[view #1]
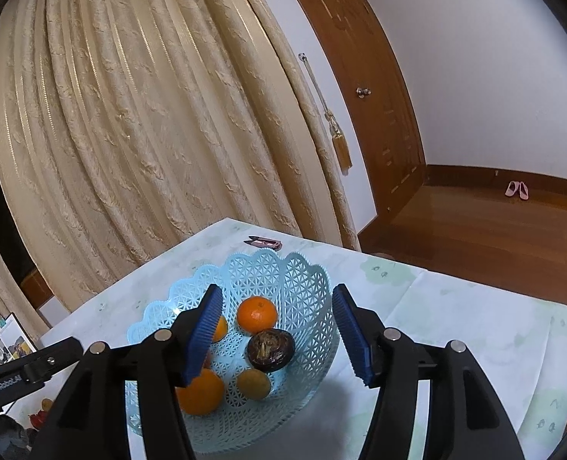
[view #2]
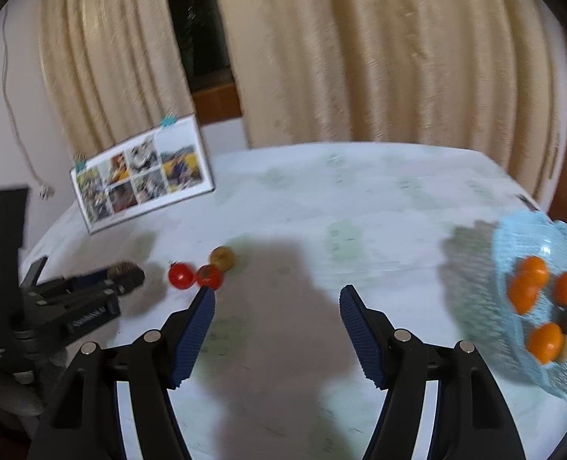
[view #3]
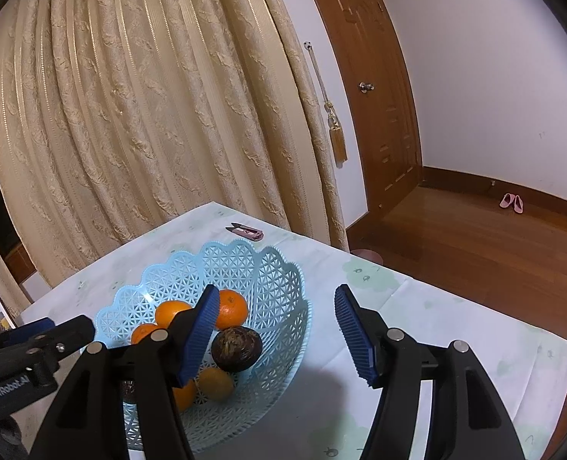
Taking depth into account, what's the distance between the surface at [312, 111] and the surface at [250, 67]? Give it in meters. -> Roughly 0.290 m.
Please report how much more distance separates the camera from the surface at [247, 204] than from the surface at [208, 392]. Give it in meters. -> The surface at [247, 204] is farther by 0.735 m.
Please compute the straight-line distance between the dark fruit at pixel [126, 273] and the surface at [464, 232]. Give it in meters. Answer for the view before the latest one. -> My estimate is 0.367 m.
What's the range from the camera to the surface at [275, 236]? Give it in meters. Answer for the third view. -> 0.341 m.
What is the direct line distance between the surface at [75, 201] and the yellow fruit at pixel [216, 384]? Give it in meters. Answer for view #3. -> Approximately 0.747 m.
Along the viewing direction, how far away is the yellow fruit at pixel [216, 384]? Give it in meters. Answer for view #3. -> Depth: 0.133 m.
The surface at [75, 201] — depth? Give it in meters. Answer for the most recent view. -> It's about 0.520 m away.
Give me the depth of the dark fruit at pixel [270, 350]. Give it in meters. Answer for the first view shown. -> 0.166 m.
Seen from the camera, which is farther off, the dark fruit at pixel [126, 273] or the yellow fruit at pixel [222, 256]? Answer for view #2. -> It's the yellow fruit.
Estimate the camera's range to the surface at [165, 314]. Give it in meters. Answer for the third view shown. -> Depth: 0.192 m.
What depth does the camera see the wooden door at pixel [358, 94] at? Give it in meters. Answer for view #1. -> 1.263 m from the camera.
